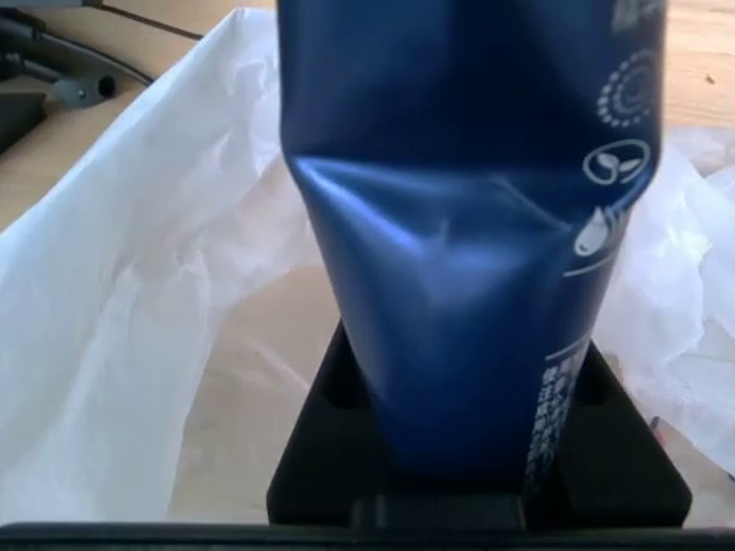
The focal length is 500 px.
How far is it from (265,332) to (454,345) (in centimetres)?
14.2

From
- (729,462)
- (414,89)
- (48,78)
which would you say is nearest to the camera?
(414,89)

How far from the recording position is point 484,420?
0.198ft

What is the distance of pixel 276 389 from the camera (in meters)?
0.182

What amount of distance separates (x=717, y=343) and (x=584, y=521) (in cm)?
13.4

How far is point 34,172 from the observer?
34.9 cm

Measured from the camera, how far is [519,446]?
0.208 feet

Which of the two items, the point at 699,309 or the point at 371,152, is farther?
the point at 699,309

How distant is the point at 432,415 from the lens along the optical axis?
6.2 cm

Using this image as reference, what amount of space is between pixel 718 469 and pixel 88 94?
46.4 centimetres

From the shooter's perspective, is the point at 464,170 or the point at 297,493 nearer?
the point at 464,170

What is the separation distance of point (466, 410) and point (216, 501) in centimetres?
12.8

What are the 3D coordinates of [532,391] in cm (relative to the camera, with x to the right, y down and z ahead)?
(2.0, 1.4, 5.8)

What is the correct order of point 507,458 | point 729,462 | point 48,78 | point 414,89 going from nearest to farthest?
point 414,89 < point 507,458 < point 729,462 < point 48,78

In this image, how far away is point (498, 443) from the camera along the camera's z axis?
0.063m

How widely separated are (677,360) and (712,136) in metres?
0.088

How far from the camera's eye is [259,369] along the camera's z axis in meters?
0.182

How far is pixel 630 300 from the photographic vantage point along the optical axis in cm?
16.7

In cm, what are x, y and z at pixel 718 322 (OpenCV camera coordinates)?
(12.0, 1.6, 16.0)

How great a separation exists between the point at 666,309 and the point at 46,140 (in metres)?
0.410

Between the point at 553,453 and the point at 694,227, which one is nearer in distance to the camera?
the point at 553,453

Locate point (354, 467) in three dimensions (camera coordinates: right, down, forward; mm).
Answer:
(-2, 27, 71)

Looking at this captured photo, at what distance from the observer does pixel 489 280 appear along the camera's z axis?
4.9cm
